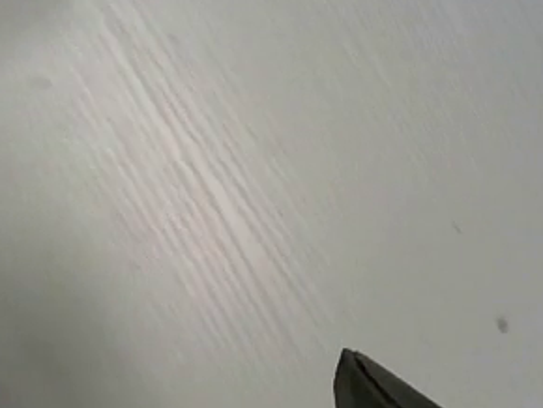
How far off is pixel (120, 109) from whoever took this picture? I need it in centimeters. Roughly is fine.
33 centimeters from the camera.
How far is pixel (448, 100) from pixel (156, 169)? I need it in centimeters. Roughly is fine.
roughly 15 centimeters
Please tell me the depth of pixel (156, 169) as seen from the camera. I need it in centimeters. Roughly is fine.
Maybe 33 centimeters.
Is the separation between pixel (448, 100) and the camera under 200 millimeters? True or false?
False.
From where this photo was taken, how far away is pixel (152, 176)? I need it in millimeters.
Maybe 333 millimeters.
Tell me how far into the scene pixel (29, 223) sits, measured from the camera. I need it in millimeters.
It's 318 millimeters away.
